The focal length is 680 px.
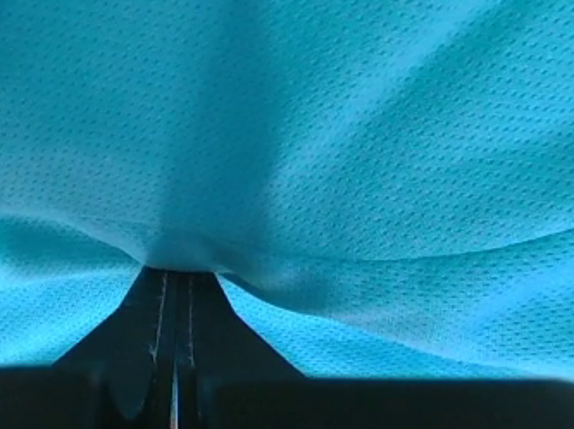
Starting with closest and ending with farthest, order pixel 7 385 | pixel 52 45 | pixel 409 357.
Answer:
1. pixel 7 385
2. pixel 52 45
3. pixel 409 357

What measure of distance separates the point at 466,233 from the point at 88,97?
66mm

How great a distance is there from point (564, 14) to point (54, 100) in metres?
0.076

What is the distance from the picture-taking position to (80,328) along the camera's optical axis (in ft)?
0.459

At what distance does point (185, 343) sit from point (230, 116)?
0.035m

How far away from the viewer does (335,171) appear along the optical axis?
11.1 cm

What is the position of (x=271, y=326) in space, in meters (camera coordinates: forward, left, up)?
(0.144, 0.004, -0.023)

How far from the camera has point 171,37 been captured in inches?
3.80

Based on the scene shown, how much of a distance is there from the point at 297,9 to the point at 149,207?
1.62 inches

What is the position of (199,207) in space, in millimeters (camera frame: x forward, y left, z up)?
(114, 15, 1)

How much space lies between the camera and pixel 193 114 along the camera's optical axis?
104mm

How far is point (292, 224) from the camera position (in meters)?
0.117

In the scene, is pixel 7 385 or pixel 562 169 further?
pixel 562 169

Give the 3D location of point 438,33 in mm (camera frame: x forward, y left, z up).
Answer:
(100, -21, 26)

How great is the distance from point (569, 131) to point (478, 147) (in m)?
0.014

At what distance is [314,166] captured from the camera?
0.110m

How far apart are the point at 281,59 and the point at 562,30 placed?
4.0 cm

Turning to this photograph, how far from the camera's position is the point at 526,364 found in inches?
5.37

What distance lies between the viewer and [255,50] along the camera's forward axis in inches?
3.90

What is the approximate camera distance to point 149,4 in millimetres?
93

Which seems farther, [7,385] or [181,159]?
[181,159]

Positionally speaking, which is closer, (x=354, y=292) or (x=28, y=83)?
(x=28, y=83)

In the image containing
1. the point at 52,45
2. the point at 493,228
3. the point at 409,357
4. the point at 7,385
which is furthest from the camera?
the point at 409,357
